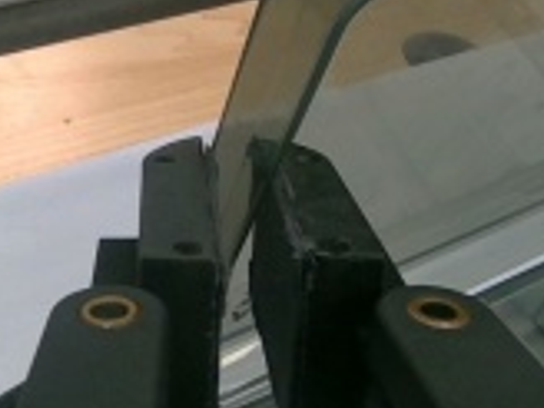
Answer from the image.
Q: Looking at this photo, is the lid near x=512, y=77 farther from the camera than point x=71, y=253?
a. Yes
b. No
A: b
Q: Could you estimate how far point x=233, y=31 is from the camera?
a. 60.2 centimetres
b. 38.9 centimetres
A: b
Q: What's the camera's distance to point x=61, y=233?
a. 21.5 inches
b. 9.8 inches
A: b
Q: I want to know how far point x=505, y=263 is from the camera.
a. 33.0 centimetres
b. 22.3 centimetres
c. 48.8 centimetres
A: b
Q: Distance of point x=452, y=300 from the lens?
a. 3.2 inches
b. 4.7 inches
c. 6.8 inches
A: a
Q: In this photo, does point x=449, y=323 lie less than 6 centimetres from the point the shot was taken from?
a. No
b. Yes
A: a
